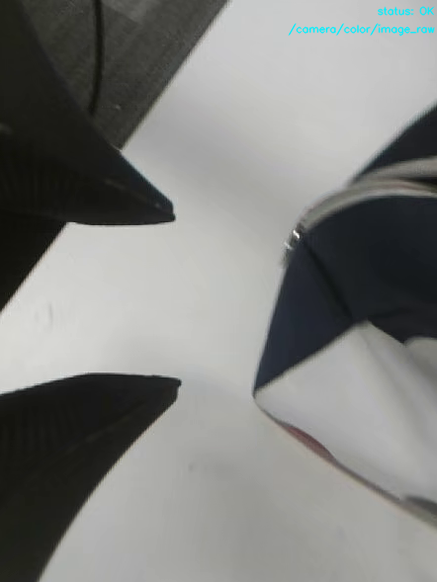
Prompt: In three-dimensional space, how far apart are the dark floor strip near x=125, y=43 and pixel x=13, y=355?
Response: about 47 inches

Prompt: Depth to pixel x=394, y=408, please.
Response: about 13 inches

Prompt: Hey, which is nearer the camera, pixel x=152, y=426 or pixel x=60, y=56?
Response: pixel x=152, y=426

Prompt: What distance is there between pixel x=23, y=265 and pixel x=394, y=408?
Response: about 10 inches

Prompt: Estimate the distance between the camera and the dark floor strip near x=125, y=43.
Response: about 50 inches

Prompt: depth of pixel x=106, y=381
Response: about 4 inches

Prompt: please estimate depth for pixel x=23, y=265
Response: about 12 inches

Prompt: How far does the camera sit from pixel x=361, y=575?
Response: about 11 inches

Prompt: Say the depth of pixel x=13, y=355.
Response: about 11 inches

